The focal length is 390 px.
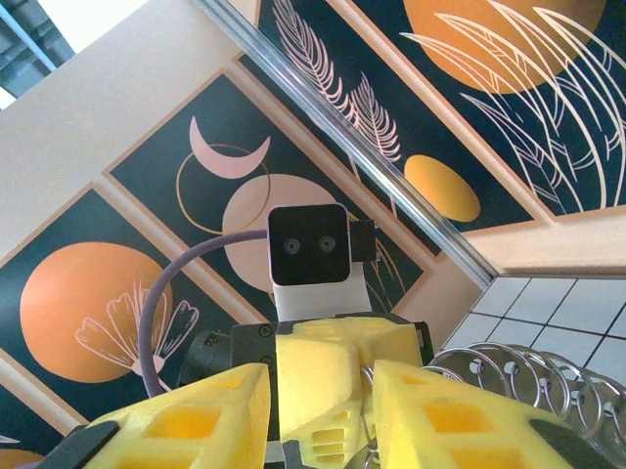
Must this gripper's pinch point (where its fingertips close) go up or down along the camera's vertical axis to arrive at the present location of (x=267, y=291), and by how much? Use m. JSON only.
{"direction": "down", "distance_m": 0.074}

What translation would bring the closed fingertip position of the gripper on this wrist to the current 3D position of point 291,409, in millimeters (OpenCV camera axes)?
(-8, 18, 24)

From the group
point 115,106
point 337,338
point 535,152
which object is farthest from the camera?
point 115,106

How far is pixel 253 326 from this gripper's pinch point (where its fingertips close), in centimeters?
10.1

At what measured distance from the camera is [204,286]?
0.764 metres

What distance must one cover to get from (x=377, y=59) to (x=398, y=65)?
0.042 metres

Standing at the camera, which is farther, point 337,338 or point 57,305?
point 57,305

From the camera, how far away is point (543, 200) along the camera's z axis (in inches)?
23.24

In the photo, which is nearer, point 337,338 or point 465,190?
point 337,338

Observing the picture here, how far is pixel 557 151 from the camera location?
503 millimetres

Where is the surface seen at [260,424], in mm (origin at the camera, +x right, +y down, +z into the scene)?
(-11, 39, 81)

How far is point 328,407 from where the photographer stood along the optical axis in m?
0.109

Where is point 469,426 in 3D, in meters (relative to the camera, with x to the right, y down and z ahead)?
(0.028, 0.034, 0.069)

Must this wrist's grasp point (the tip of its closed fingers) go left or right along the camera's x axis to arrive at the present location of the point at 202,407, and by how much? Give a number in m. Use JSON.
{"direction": "left", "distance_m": 0.022}

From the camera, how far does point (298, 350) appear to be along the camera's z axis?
0.122 m

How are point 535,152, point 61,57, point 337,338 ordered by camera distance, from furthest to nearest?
point 61,57 → point 535,152 → point 337,338

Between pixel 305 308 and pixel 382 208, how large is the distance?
679mm

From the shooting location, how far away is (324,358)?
0.377ft

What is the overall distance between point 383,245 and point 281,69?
0.436 m

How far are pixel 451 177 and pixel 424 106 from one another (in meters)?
0.156

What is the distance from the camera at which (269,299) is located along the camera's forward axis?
0.789 metres

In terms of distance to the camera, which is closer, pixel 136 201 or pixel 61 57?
pixel 136 201

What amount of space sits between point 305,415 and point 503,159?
580 mm

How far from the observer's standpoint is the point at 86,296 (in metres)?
0.715

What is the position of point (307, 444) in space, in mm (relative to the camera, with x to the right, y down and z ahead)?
(-2, 64, 119)

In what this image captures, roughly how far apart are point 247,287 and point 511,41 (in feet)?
1.946

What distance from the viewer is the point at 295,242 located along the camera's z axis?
0.202m
